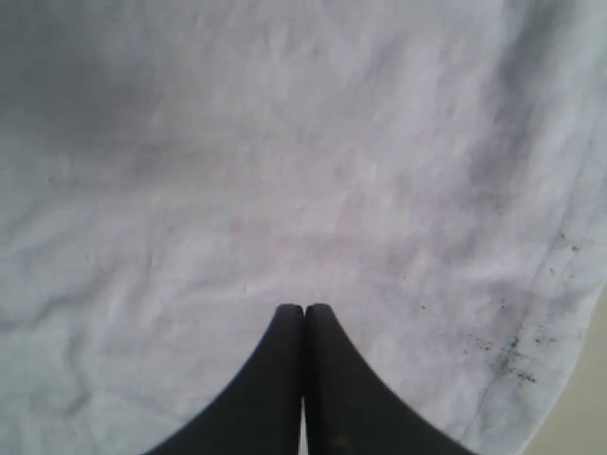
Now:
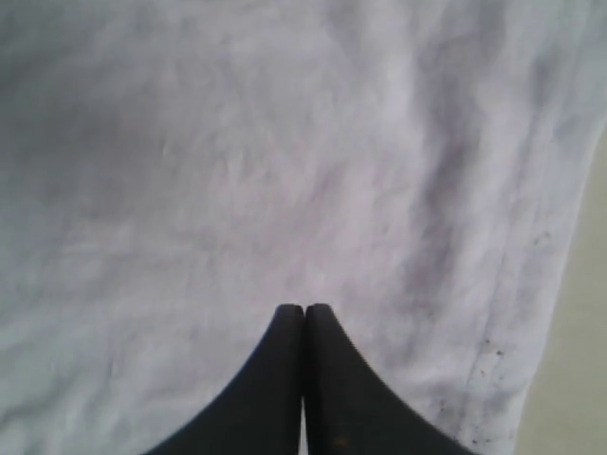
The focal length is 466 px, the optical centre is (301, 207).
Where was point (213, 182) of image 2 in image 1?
[254, 60]
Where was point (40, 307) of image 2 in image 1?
[75, 198]
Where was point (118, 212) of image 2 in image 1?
[150, 96]
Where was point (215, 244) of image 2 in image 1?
[257, 131]
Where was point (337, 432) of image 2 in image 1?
on the gripper
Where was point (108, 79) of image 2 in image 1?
out of view
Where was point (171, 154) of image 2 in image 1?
[206, 27]
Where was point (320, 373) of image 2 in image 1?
on the gripper
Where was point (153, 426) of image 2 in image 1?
[194, 316]
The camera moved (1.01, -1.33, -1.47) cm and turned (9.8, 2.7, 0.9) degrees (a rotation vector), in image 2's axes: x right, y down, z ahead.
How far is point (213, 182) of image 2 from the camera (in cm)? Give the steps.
In image 1: (254, 60)
Lens distortion: small
Corrected for the turn = (254, 60) rotated by (-9.8, -2.7, -0.9) degrees = (232, 144)
Parallax in y = 144 - 182 = -38 px
Pixels from centre = 144 - 207 = -63 px
Depth = (focal length * move down - pixels from centre * move ahead) / parallax = (466 * (-1.33) - (-63) * (-1.47)) / (-38) = (-619.78 - 92.61) / (-38) = -712.39 / (-38) = 18.7 cm
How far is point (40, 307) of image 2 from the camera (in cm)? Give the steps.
In image 1: (75, 198)
Lens distortion: small
Corrected for the turn = (75, 198) rotated by (-9.8, -2.7, -0.9) degrees = (45, 283)
Parallax in y = 283 - 307 = -24 px
Pixels from centre = 283 - 207 = 76 px
Depth = (focal length * move down - pixels from centre * move ahead) / parallax = (466 * (-1.33) - 76 * (-1.47)) / (-24) = (-619.78 - (-111.72)) / (-24) = -508.06 / (-24) = 21.2 cm
